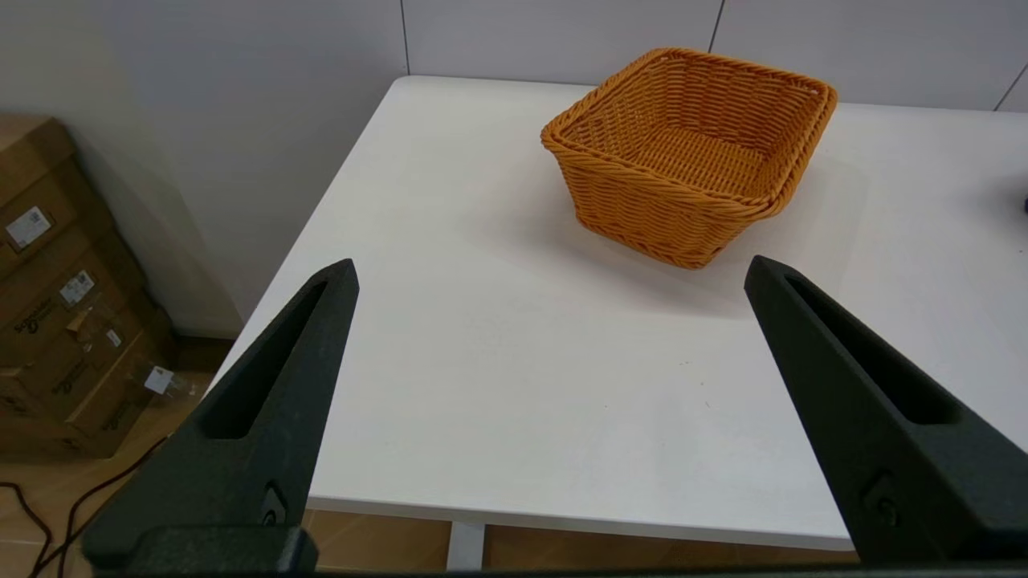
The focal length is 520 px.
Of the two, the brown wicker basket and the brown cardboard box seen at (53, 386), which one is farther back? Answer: the brown cardboard box
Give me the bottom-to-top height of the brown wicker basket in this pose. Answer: 8.9 cm
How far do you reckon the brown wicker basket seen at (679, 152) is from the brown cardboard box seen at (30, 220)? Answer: 94.8 cm
